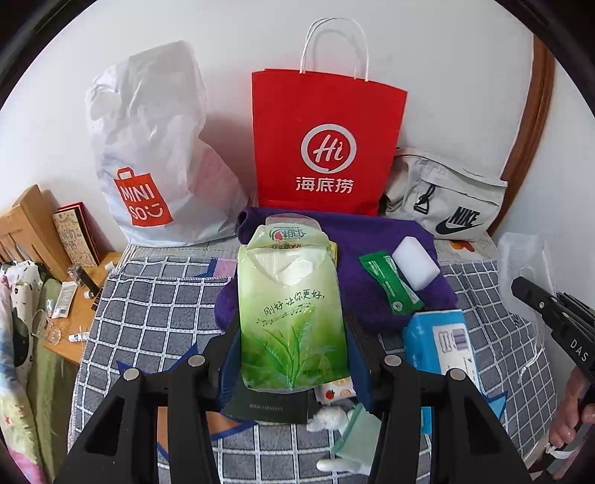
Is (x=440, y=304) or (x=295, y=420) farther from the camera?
(x=440, y=304)

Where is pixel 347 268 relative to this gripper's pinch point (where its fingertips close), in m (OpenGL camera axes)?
(0.087, 0.018, -0.234)

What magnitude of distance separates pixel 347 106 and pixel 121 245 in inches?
28.90

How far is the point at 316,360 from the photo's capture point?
0.095 meters

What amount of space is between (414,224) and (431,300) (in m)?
0.162

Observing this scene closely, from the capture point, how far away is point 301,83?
0.242 m

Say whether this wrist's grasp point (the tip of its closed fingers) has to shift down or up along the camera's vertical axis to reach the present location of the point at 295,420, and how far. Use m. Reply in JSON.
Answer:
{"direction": "down", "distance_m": 0.113}

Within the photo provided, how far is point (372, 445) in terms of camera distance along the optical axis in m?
0.166

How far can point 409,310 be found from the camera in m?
0.313

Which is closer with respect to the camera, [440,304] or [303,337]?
[303,337]

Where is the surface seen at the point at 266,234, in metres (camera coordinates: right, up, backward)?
(-0.014, 0.013, -0.118)

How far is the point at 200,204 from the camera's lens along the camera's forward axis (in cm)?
30.3

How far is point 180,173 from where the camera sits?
247 millimetres

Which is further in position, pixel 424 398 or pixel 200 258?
pixel 200 258

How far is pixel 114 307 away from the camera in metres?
0.278

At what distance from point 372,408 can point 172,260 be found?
37.7cm

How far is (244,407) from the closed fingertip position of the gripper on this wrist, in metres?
0.122

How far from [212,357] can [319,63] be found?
0.452 m

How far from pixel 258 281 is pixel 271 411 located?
0.145 meters

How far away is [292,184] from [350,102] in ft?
0.545

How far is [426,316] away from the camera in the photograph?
25.1 centimetres

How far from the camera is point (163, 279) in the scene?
328mm

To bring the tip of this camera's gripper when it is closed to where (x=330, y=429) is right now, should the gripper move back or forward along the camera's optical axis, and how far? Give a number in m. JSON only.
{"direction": "forward", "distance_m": 0.073}

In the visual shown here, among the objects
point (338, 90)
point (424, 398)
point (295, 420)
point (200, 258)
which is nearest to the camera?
point (424, 398)

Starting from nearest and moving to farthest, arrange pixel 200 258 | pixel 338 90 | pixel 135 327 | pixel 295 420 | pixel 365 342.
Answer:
pixel 365 342, pixel 295 420, pixel 338 90, pixel 135 327, pixel 200 258

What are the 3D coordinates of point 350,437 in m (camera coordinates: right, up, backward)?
(0.056, -0.178, -0.172)

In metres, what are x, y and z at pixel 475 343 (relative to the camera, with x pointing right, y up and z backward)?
(0.307, -0.143, -0.276)
